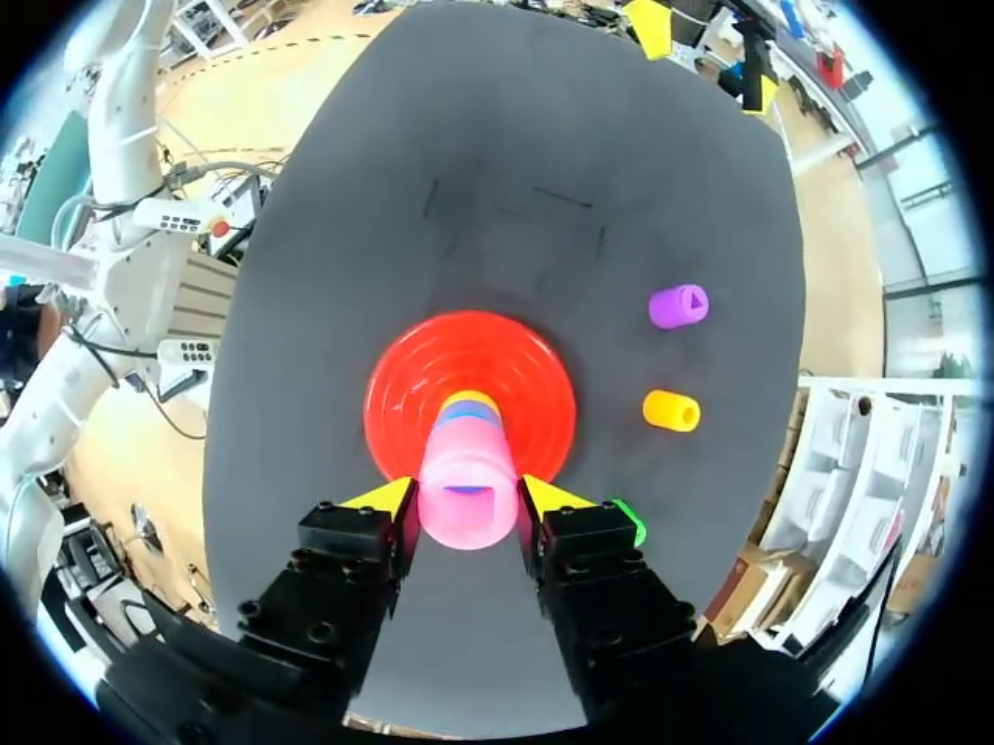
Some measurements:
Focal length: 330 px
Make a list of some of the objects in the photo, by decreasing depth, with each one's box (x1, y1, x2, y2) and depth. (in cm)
red plate: [363, 310, 576, 481]; 24.5 cm
yellow plastic cup: [643, 390, 700, 431]; 23.0 cm
purple plastic cup: [648, 284, 710, 329]; 22.6 cm

